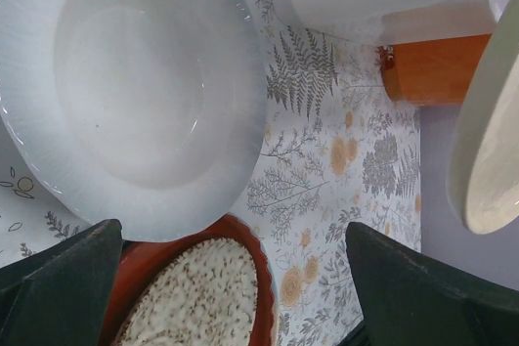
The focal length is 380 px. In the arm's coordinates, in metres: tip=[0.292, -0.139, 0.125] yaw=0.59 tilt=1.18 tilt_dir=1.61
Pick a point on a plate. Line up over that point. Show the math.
Plate: at (130, 102)
Spot straight below the gripper: (124, 221)
Offset right in the image ≈ 0.020 m
Offset up in the image ≈ 0.069 m
Image right, in the arm's axes = (cos(yaw), sin(yaw)) = (cos(0.59), sin(0.59)) = (0.831, 0.556)
Image up, in the arm's axes = (-sin(yaw), cos(yaw)) = (-0.556, 0.831)
Move = offset right · image right + offset up · image up = 0.020 · (0.831, 0.556) + 0.069 · (-0.556, 0.831) = (-0.022, 0.068) m
Target = tip + move = (0.292, -0.139) + (-0.022, 0.068) = (0.270, -0.071) m
Length of the move = √((-0.022)² + 0.068²) = 0.071 m
Already lined up (within 0.02 m)? 0.071 ≥ 0.02, so no
